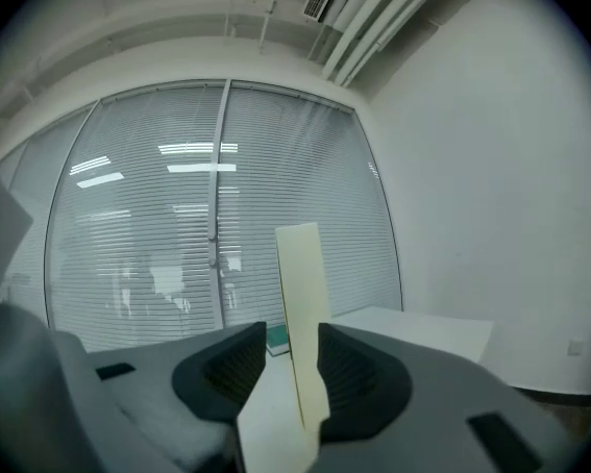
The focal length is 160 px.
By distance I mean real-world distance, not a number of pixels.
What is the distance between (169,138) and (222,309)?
3.035ft

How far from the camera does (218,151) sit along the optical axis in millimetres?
702

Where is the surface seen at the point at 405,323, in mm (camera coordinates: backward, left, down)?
(-523, -455, 350)

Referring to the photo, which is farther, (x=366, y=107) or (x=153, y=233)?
(x=366, y=107)

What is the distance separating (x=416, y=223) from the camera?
0.95 m

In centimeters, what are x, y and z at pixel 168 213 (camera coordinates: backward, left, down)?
(-57.7, 55.6, -10.8)

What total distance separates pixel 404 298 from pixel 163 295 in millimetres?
1353

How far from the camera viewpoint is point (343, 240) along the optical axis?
84.2cm

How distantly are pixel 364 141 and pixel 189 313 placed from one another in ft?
5.17

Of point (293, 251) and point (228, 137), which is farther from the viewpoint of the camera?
point (228, 137)

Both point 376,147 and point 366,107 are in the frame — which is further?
point 366,107

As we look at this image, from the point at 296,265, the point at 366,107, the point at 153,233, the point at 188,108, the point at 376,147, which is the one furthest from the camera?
the point at 366,107

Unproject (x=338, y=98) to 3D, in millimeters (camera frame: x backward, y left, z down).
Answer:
(-1144, -388, -1233)

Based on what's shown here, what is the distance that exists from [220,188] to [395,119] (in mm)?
1481

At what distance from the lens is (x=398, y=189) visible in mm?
1054

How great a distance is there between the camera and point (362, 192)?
969mm

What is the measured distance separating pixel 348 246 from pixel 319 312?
71.4 centimetres

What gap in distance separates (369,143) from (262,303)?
1349mm

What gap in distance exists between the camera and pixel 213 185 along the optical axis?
657mm

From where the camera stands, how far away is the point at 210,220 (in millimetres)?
621

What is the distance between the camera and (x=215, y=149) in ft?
2.29

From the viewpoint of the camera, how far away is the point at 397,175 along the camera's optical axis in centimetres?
106.4

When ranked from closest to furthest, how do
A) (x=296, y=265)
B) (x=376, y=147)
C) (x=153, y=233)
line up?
(x=296, y=265), (x=153, y=233), (x=376, y=147)
